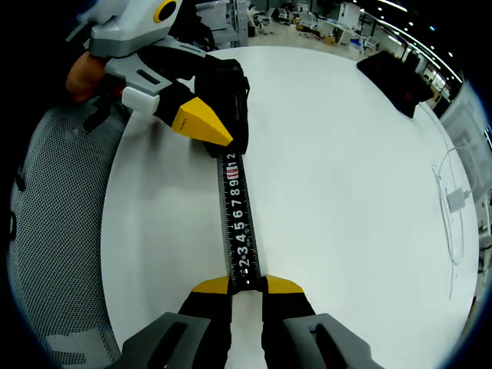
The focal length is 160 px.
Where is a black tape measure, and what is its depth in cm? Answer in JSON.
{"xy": [240, 241], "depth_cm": 11.5}
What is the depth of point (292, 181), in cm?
15.8
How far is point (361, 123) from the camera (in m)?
0.191
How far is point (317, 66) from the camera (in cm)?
25.7
